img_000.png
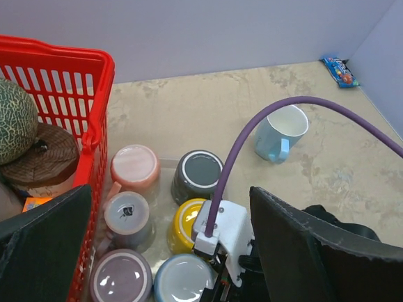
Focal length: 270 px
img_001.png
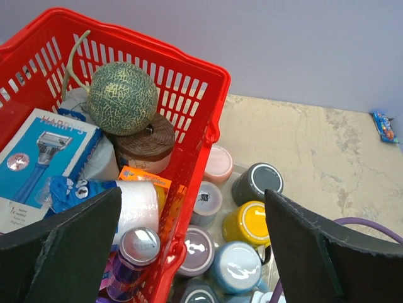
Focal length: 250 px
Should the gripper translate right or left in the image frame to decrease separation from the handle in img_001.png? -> Left
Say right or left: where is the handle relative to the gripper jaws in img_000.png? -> Right
